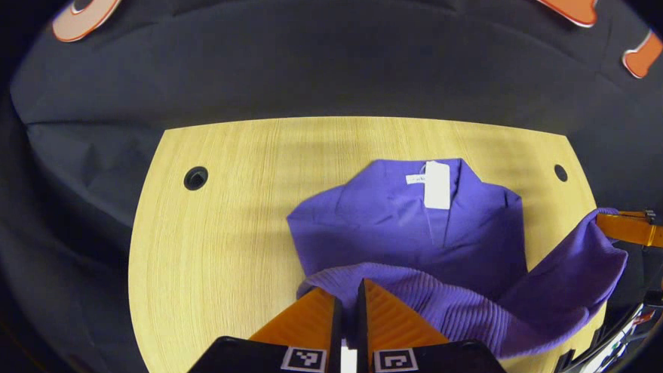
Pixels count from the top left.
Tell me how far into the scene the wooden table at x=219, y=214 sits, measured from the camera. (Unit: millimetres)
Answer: 416 mm, roughly.
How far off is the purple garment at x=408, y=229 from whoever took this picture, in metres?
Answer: Looks like 0.384 m.
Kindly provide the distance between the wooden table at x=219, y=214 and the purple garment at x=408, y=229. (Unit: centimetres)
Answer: It comes to 34.1 cm.
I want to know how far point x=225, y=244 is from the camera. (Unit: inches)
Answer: Around 15.3 in.
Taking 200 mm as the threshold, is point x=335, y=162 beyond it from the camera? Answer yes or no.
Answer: Yes.
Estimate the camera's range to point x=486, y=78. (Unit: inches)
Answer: Depth: 12.9 in.
